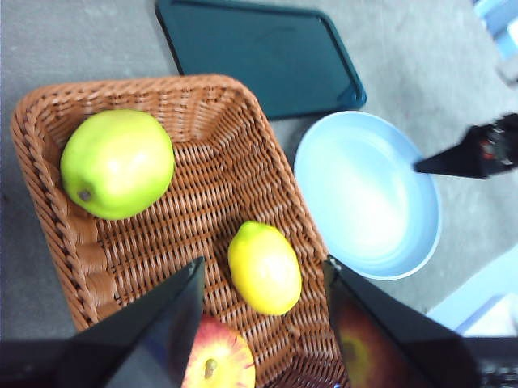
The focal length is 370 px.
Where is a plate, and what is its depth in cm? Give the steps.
Pixel: (364, 194)
Edge pixels: (331, 114), (409, 275)
Size in the image = √((409 − 331)² + (275 − 114)²) = 179 px
True size ≈ 21.2 cm
Depth = focal length × true size / size in the image = 370 × 21.2 / 179 = 43.8 cm
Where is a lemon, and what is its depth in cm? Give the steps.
Pixel: (265, 267)
Edge pixels: (255, 222), (274, 315)
Size in the image = √((274 − 255)² + (315 − 222)²) = 95 px
True size ≈ 7.5 cm
Depth = focal length × true size / size in the image = 370 × 7.5 / 95 = 29.2 cm
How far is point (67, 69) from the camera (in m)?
0.33
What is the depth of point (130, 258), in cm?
28.7
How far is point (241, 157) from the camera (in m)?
0.35
